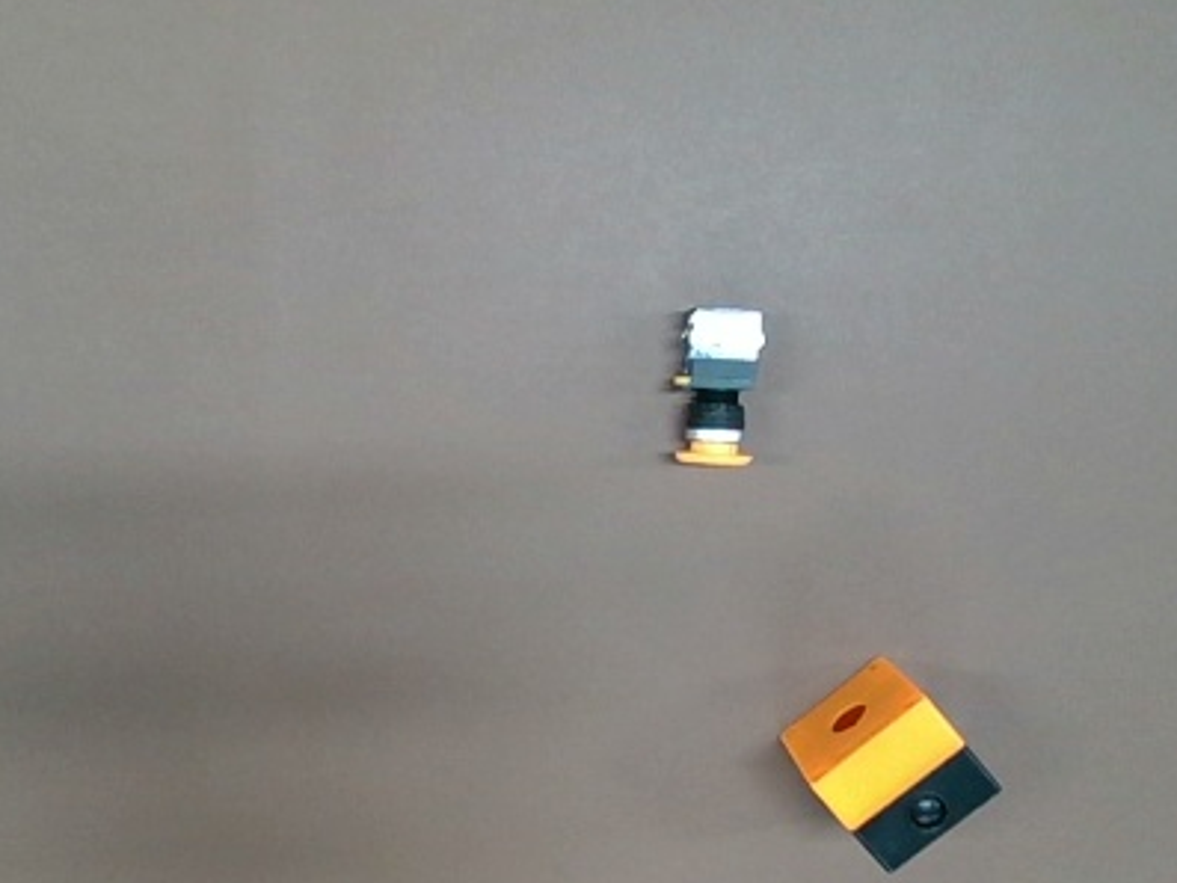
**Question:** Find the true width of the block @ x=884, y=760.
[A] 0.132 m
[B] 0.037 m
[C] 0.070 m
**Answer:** [C]

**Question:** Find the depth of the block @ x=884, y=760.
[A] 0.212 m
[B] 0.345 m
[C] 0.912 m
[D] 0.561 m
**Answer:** [D]

